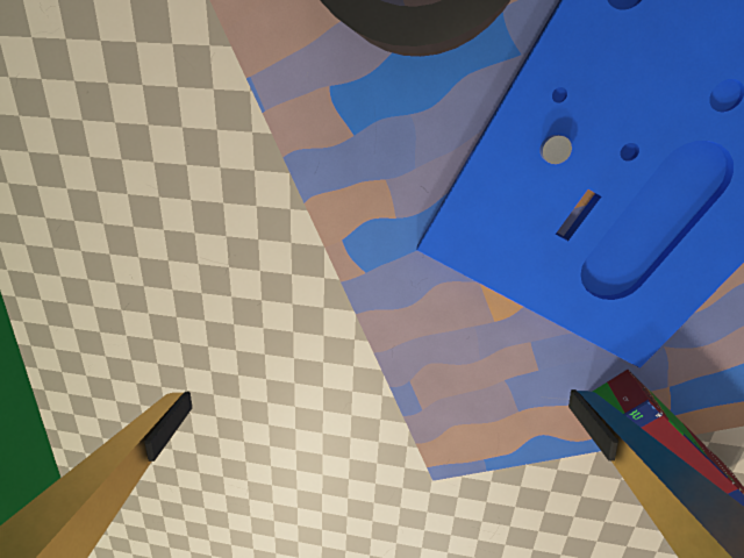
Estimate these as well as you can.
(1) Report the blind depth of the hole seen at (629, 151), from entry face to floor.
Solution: About 0.2 inches
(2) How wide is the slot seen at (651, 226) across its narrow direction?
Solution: About 1.4 inches
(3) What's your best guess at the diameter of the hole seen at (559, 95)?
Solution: About 0.3 inches
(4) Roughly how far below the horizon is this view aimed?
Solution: About 66°
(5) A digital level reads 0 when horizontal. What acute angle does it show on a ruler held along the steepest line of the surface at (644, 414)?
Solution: About 0°
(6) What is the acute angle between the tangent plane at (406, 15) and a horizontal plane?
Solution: About 0°
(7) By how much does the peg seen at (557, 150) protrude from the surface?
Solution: About 0.3 inches
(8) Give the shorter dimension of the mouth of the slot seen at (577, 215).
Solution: About 0.3 inches
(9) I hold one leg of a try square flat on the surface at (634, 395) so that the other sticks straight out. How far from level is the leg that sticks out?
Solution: About 0°
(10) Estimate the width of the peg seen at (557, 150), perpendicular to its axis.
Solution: About 0.5 inches
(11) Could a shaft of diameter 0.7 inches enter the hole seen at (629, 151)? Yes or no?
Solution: No
